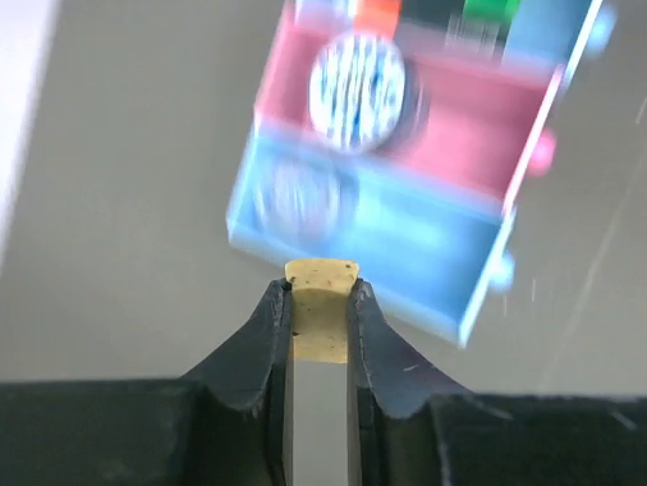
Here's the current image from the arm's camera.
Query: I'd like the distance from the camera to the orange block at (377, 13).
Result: Somewhere near 35.3 centimeters.
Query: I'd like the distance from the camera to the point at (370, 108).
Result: Somewhere near 29.5 centimeters.
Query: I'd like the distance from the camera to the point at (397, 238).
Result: Somewhere near 36.5 centimeters.
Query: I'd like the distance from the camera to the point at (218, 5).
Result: Somewhere near 41.3 centimeters.
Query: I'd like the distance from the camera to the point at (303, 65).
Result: Somewhere near 33.2 centimeters.
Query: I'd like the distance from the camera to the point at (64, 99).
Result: Somewhere near 47.8 centimeters.
